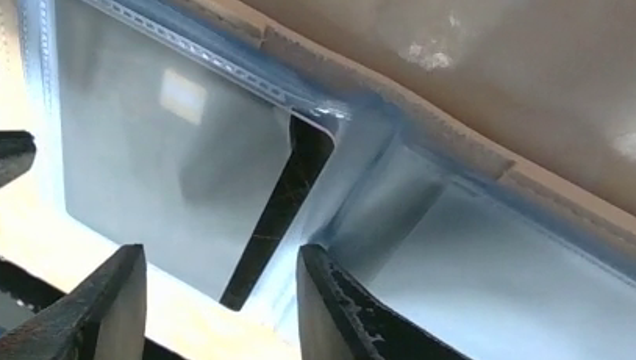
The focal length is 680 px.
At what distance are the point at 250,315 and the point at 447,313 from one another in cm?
6.8

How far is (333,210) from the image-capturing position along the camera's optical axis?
0.14 meters

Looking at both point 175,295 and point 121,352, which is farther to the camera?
point 175,295

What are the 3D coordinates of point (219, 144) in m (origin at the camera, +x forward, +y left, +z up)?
(0.136, 0.020, 0.007)

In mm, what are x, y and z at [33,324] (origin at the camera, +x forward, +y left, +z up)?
(94, 41, -21)

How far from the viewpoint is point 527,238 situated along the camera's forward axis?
4.66 inches

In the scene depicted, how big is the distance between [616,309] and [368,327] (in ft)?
0.17

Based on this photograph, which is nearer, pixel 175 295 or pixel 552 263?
pixel 552 263

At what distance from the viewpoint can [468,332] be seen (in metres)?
0.14

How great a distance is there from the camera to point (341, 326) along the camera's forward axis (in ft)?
0.32

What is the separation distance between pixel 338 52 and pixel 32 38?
7.2 centimetres

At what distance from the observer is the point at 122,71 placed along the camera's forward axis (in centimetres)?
13.2

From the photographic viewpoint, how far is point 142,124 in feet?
0.47

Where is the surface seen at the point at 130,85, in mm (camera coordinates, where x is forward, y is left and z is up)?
(134, 38, 19)

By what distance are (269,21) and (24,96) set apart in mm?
84

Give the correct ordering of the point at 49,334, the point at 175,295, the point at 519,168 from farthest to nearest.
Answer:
the point at 175,295
the point at 519,168
the point at 49,334

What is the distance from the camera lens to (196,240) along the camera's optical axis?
168 millimetres

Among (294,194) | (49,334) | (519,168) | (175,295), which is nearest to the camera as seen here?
(49,334)

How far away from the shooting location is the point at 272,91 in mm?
119

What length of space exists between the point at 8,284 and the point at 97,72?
198mm

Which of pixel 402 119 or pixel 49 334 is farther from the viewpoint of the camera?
pixel 402 119

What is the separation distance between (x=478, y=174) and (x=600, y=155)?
19 mm

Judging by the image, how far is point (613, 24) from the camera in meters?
0.09
